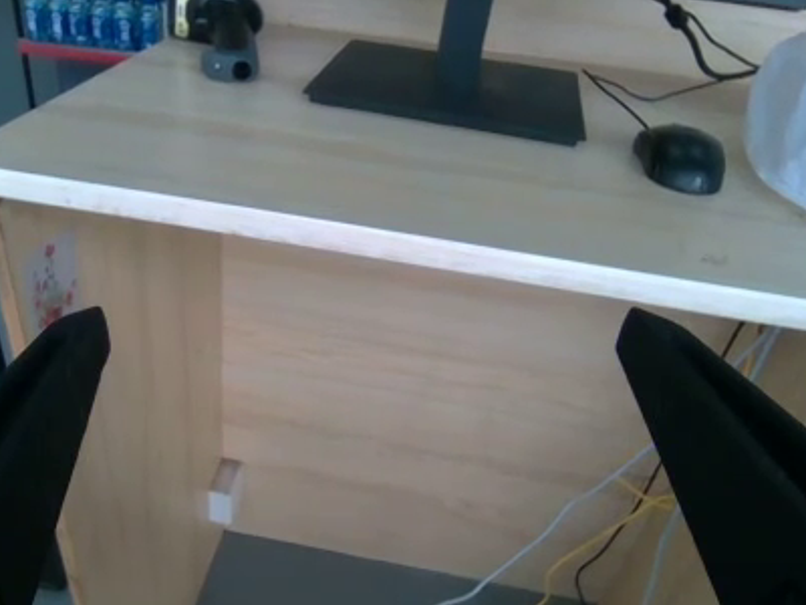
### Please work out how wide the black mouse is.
Best guess: 60 millimeters.

